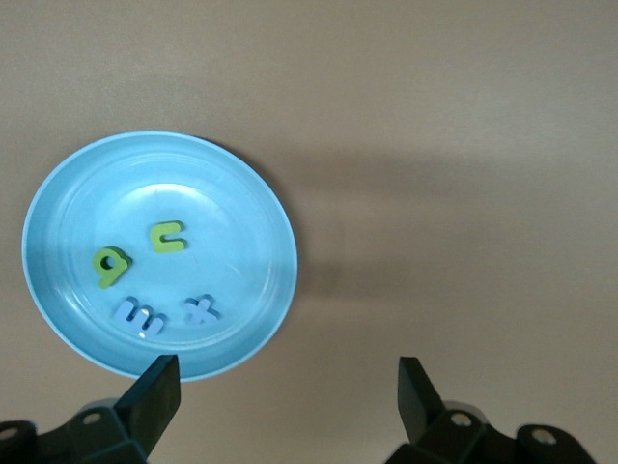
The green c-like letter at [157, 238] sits 0.18 metres from the gripper's fingertips.
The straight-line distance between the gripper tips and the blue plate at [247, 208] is 0.16 metres.
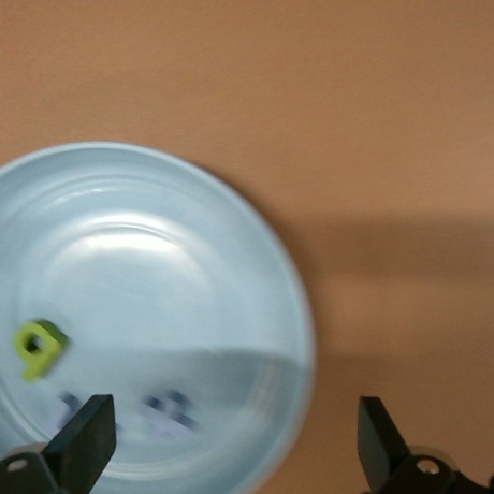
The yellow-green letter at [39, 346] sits 0.13 metres from the gripper's fingertips.
